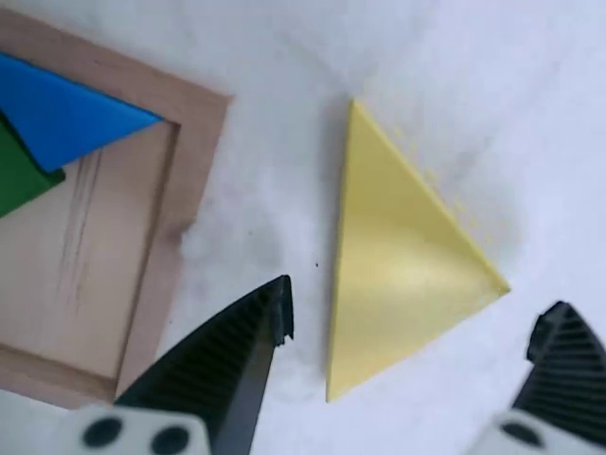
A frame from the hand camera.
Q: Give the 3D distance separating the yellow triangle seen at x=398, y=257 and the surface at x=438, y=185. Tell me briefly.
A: About 2.2 cm.
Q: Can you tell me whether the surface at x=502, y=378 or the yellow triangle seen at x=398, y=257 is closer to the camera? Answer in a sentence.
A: The yellow triangle seen at x=398, y=257 is closest.
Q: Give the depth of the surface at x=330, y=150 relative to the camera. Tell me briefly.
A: Roughly 11.0 cm.
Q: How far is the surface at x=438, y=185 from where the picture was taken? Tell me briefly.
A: About 11.3 cm.
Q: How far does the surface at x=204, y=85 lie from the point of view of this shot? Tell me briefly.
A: 10.4 cm from the camera.
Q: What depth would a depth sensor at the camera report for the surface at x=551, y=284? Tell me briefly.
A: Depth: 12.6 cm.
